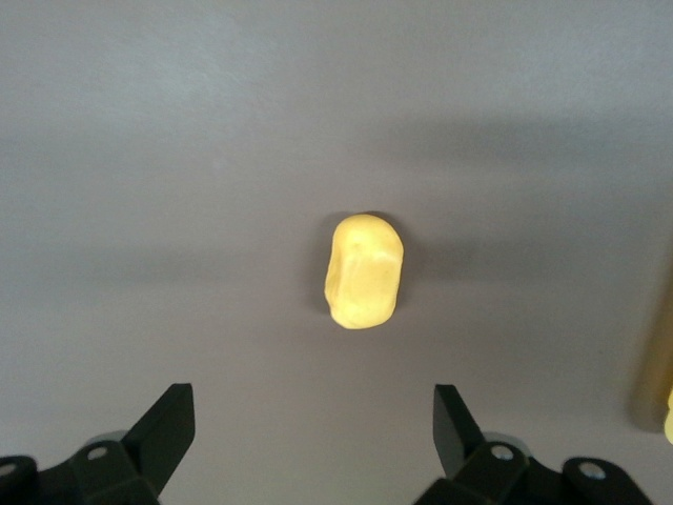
What's the range from the camera to the point at pixel (365, 271)? about 29.6 centimetres
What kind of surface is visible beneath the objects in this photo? A plain, smooth grey surface
How much is the distance from the surface at (345, 17) to the surface at (33, 297)? about 35.2 centimetres
How far from the point at pixel (365, 271) is the surface at (145, 79)? about 21.3 centimetres
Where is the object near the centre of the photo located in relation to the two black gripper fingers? The yellow lump lies ahead of the two black gripper fingers, between their tips.
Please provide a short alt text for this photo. A smooth yellow lump rests on a plain grey surface in front of two black gripper fingers.
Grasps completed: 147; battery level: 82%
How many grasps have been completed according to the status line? 147 grasps
Q: distance between the surface at (264, 233) and the surface at (170, 248)? about 8.1 centimetres
